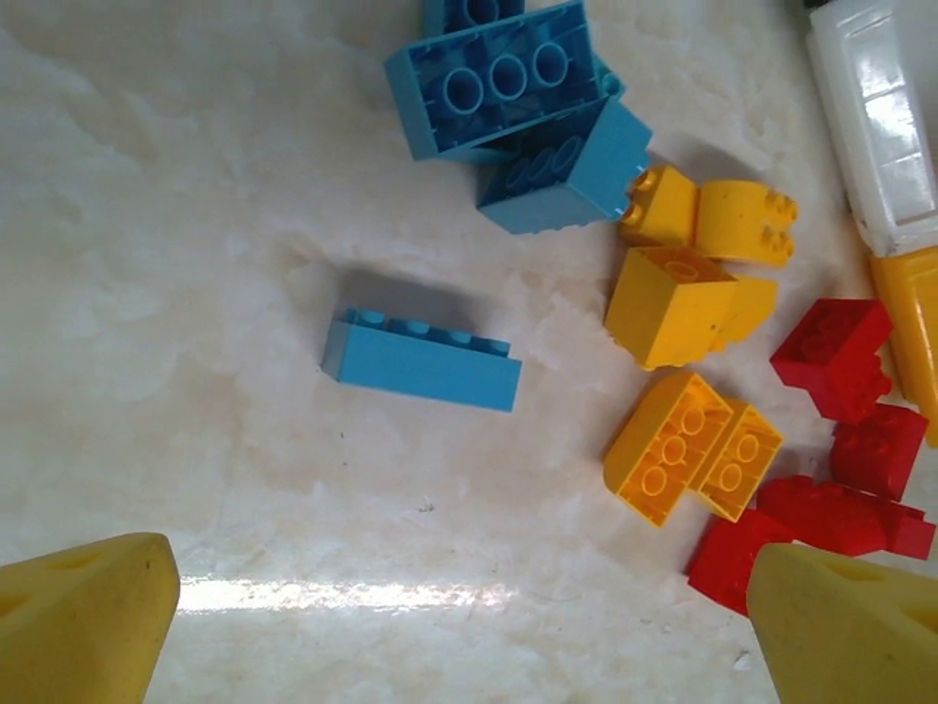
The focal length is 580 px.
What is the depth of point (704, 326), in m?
0.230
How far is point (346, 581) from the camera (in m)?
0.222
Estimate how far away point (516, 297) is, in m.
0.237
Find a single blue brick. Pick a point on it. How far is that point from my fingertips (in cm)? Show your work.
Where the fingertips would meet: at (464, 567), depth: about 9.4 cm
Single blue brick: at (422, 363), depth: about 19.0 cm
Ahead = object depth - fingertip depth = 19.0 - 9.4 = 9.6 cm
Right of the fingertips: about -1.3 cm
Down from the fingertips: about -3.2 cm
Total distance = sqrt(ahead^2 + right^2 + down^2) = sqrt(9.6^2 + (-1.3)^2 + (-3.2)^2) = 10.2 cm
